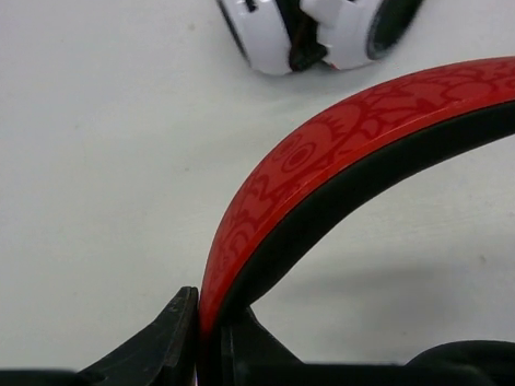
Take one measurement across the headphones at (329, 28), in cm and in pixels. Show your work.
Actual span ≈ 12.9 cm
Edge pixels: (229, 28), (408, 28)
Span in the image = 408 − 229 = 179 px
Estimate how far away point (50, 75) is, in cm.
42.1
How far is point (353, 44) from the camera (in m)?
0.28
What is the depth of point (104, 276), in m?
0.39
